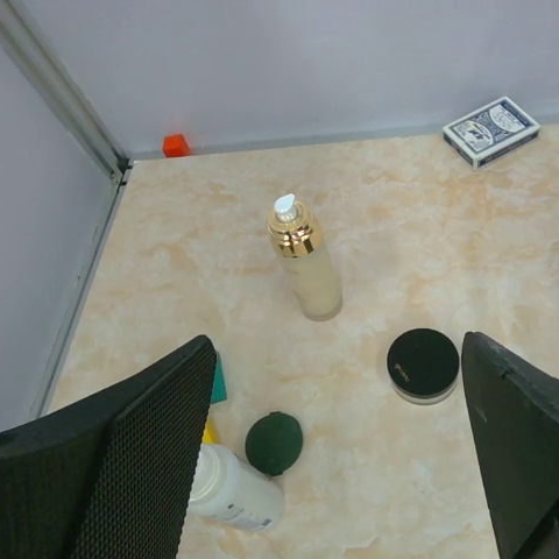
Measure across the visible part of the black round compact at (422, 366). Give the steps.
Real span ≈ 6.6 cm
Edges: (422, 328), (422, 404)
Span in pixels = 404 − 328 = 76 px
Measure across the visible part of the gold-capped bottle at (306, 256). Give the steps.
Real span ≈ 4.0 cm
Edges: (284, 267), (327, 247)
Span in pixels = √((327 − 284)² + (267 − 247)²) = 47 px
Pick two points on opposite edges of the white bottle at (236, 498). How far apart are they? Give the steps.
Real span ≈ 4.1 cm
Edges: (228, 525), (247, 463)
Span in pixels = √((247 − 228)² + (525 − 463)²) = 65 px
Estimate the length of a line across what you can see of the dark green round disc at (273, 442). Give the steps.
Real span ≈ 5.0 cm
Edges: (255, 423), (294, 463)
Span in pixels = √((294 − 255)² + (463 − 423)²) = 56 px
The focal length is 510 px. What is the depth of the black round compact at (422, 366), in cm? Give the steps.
Distance = focal length × real span / span in pixels = 510 × 6.6 / 76 = 44.3 cm
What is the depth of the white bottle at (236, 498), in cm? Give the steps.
Distance = focal length × real span / span in pixels = 510 × 4.1 / 65 = 32.2 cm
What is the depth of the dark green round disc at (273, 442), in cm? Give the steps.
Distance = focal length × real span / span in pixels = 510 × 5.0 / 56 = 45.5 cm
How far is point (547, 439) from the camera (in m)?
0.09
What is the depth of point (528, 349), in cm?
45.1
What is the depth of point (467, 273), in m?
0.50
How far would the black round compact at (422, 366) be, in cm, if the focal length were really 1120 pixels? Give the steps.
Distance = focal length × real span / span in pixels = 1120 × 6.6 / 76 = 97.3 cm
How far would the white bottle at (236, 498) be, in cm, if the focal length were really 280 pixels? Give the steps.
Distance = focal length × real span / span in pixels = 280 × 4.1 / 65 = 17.7 cm
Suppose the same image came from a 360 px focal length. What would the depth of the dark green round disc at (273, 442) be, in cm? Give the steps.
Distance = focal length × real span / span in pixels = 360 × 5.0 / 56 = 32.1 cm
